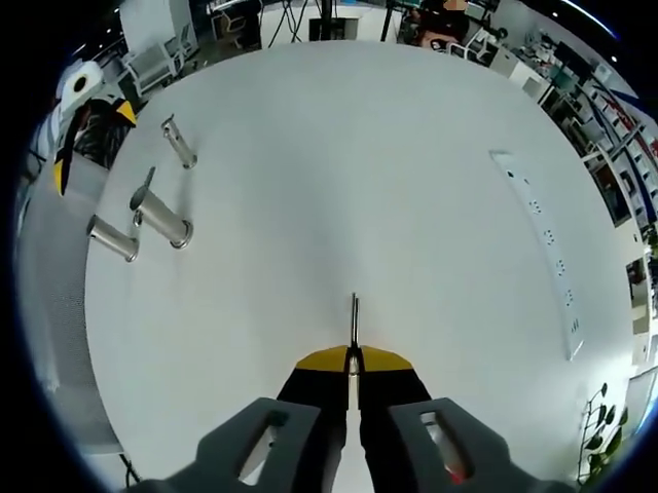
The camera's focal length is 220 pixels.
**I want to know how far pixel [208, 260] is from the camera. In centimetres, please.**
15 cm.

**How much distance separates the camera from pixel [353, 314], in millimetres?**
142 mm.

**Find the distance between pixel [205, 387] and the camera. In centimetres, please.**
12 cm.

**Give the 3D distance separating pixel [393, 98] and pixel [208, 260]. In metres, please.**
0.29 m.

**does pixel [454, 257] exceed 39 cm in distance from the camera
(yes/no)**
No.

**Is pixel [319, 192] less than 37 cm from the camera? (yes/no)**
Yes.

